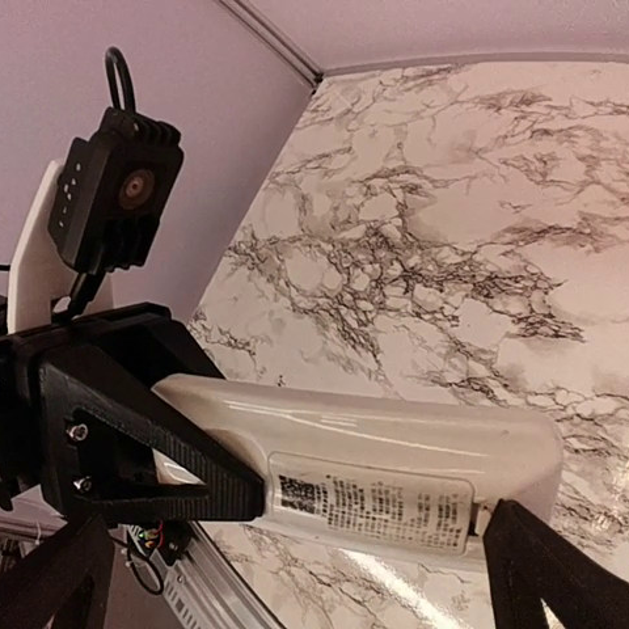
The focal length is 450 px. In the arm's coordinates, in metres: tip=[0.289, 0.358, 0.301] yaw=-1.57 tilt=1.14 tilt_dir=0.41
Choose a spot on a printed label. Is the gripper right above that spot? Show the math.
Printed label: pixel (370, 505)
Spot straight below the gripper: (359, 537)
Offset right in the image ≈ 0.006 m
Offset up in the image ≈ 0.008 m
Image right, in the arm's axes = (cos(yaw), sin(yaw)) = (cos(-1.57), sin(-1.57)) = (0.001, -1.000)
Image up, in the arm's axes = (-sin(yaw), cos(yaw)) = (1.000, 0.001)
Move = offset right · image right + offset up · image up = 0.006 · (0.001, -1.000) + 0.008 · (1.000, 0.001) = (0.008, -0.006) m
New position = tip + move = (0.289, 0.358) + (0.008, -0.006) = (0.297, 0.352) m
Distance to move = √(0.008² + (-0.006)²) = 0.010 m
Lined up (within 0.02 m)? 0.010 < 0.02, so yes
